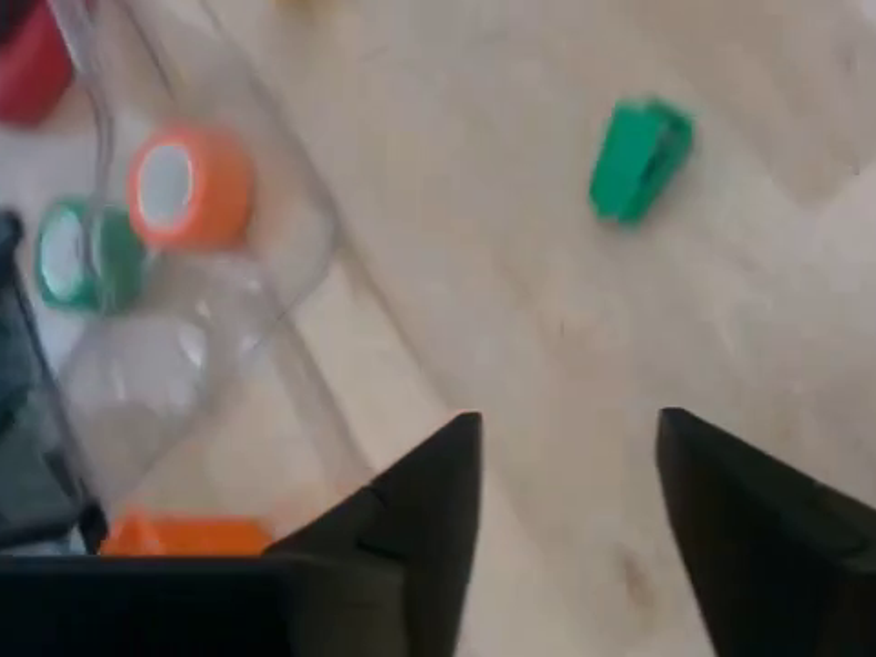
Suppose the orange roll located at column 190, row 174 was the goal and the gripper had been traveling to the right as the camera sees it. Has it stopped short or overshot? Overshot
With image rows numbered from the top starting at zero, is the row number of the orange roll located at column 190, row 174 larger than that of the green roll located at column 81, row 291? No
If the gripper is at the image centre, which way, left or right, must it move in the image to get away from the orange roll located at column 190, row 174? Right
